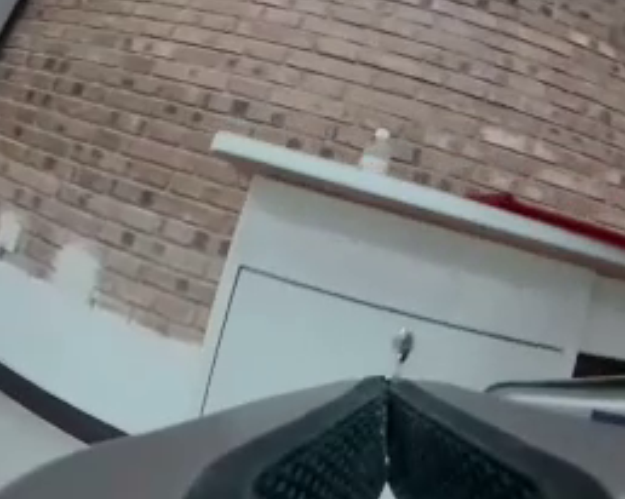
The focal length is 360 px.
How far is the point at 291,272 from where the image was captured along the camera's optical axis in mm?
313

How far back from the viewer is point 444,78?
86.0 centimetres

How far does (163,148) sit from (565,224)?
0.954 meters

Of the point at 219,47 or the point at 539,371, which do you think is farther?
the point at 219,47

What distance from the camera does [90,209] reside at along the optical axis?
96.3 cm

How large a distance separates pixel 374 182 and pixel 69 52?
1.256 m

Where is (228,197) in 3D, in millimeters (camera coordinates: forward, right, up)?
(916, -211, 127)

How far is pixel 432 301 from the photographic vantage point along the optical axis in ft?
0.976

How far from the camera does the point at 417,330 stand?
29.9 centimetres

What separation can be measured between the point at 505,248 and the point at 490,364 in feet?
0.337

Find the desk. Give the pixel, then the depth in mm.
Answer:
(383, 294), 303 mm

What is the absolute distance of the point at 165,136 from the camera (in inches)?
37.06

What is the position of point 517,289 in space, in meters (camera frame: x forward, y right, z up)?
(0.288, 0.175, -0.039)

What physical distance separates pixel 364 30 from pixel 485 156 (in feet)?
1.582

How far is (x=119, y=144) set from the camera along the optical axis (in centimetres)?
95.7

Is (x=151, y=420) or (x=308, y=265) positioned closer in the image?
(x=308, y=265)

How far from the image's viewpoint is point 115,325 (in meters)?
0.936
